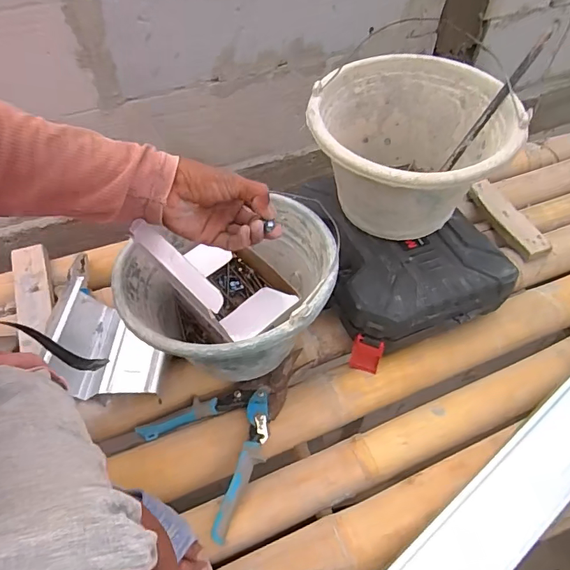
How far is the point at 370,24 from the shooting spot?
845mm

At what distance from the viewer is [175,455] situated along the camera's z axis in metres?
0.529

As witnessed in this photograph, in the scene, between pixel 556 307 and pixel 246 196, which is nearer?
pixel 246 196

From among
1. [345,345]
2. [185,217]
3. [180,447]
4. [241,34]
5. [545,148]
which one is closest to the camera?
[185,217]

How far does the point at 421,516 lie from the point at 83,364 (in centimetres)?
40.6

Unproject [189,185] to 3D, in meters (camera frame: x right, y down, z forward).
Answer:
(-0.095, -0.098, 0.441)

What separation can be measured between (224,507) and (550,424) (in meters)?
0.398

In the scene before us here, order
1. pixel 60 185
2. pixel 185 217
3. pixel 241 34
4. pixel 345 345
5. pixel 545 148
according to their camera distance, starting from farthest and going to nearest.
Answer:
pixel 545 148
pixel 241 34
pixel 345 345
pixel 185 217
pixel 60 185

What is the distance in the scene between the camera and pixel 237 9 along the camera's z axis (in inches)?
29.18

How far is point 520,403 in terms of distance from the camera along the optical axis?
1.960 feet

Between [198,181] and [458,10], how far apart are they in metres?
0.790

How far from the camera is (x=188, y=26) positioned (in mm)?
733

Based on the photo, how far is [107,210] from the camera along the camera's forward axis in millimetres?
411

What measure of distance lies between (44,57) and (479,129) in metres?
0.655

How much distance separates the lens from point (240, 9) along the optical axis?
2.435ft

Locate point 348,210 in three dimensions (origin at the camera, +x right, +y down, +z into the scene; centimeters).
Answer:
(8.8, -10.4, 61.6)

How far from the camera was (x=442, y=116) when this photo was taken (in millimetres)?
640

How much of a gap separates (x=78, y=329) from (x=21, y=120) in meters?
0.336

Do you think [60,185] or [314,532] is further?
[314,532]

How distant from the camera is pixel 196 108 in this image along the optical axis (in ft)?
2.699

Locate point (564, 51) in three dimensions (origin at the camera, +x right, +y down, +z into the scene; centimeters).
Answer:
(70.0, -58.5, 111.6)

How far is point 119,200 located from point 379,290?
326mm

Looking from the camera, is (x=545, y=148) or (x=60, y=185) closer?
(x=60, y=185)
